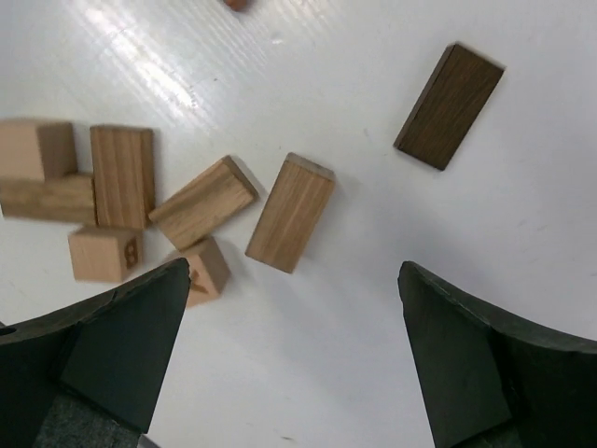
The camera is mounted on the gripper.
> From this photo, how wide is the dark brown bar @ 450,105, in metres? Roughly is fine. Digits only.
0.03
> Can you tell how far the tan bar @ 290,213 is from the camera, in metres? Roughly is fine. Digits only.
0.20
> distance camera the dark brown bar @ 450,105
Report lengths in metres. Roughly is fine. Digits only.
0.19
